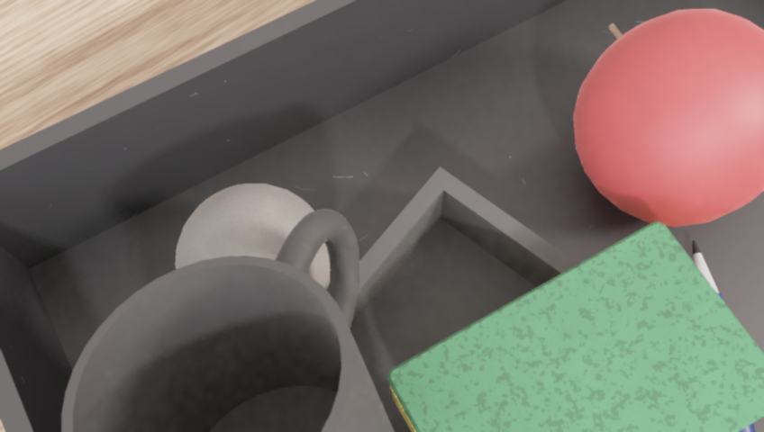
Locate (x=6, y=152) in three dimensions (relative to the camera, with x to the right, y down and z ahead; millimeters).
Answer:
(-124, -21, 290)

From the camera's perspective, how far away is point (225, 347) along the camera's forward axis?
0.270m

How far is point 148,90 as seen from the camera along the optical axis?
0.297 metres

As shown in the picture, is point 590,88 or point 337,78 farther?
point 337,78

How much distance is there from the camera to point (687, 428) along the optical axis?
26.1cm

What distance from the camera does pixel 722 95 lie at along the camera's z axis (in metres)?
0.284

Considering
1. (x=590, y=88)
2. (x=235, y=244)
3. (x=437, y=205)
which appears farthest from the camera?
(x=437, y=205)

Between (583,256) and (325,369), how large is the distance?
4.89 inches

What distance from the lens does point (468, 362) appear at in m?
0.274

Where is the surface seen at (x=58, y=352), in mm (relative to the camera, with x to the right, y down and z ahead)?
(-121, 51, 328)

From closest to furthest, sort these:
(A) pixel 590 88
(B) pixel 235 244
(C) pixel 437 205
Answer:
(B) pixel 235 244 → (A) pixel 590 88 → (C) pixel 437 205

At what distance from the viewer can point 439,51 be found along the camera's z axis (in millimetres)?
372

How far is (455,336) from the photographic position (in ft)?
0.910

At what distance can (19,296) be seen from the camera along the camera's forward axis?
0.315m

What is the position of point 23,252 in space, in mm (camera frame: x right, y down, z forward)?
(-138, 14, 338)

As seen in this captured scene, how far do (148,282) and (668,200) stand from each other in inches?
7.86

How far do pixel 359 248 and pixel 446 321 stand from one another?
46mm

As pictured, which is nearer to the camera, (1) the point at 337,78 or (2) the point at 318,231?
(2) the point at 318,231

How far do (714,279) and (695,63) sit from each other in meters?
0.097

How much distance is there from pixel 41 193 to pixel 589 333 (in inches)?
7.67

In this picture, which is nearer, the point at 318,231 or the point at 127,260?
the point at 318,231

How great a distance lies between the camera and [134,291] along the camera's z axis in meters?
0.346

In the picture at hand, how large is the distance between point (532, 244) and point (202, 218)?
118 mm
